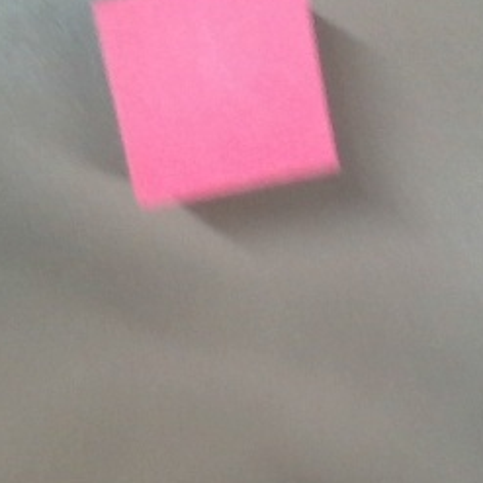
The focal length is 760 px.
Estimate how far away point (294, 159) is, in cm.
21.5
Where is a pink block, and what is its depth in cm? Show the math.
Pixel: (212, 53)
Edge pixels: (116, 106), (318, 61)
Apparent size = √((318 - 116)² + (106 - 61)²) = 207 px
True size ≈ 5.8 cm
Distance from the camera = focal length × true size / apparent size = 760 × 5.8 / 207 = 21.3 cm
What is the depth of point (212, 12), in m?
0.210
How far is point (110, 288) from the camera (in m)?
0.285
